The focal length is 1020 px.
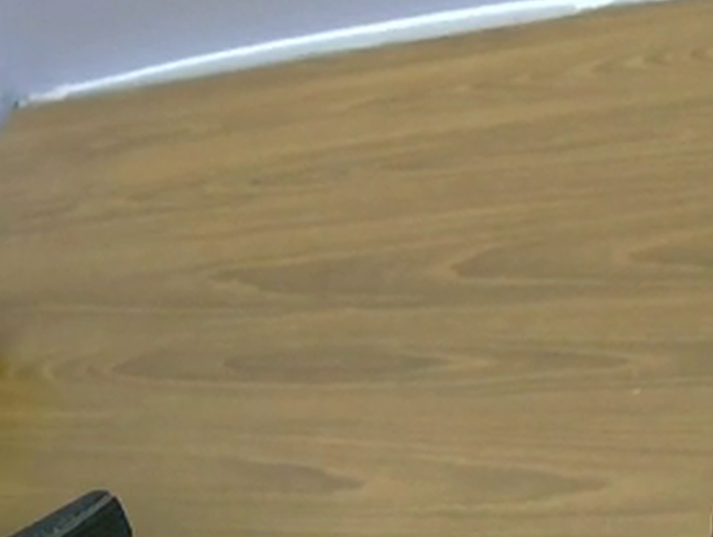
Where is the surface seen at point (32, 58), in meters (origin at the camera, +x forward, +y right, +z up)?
(1.040, -0.310, 0.200)

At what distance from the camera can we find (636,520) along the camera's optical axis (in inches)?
17.69

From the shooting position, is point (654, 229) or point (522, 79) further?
point (522, 79)

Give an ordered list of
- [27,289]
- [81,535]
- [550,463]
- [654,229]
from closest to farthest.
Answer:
[81,535] → [550,463] → [654,229] → [27,289]

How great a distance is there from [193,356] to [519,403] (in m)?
0.239

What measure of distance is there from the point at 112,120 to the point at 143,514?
44.3 centimetres

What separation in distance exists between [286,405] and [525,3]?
0.369 meters

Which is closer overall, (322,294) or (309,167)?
(322,294)

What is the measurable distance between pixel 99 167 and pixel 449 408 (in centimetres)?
46.4

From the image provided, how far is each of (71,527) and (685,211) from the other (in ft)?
1.603

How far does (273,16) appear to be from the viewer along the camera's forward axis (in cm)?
88.5

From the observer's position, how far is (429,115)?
732mm

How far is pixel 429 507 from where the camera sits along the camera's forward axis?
50.6cm

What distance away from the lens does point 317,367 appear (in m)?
0.612

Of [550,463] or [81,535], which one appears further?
[550,463]

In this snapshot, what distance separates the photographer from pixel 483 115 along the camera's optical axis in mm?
704

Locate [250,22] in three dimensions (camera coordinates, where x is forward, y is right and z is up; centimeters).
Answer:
(90.0, -8.8, 20.6)

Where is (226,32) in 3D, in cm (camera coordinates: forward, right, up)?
(91.7, -10.9, 20.1)

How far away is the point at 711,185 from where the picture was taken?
56.8cm

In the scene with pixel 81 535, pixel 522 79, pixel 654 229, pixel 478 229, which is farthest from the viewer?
pixel 522 79

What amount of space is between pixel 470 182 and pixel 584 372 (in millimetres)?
184

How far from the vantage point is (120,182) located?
85.9 centimetres

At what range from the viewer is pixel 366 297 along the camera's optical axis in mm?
634
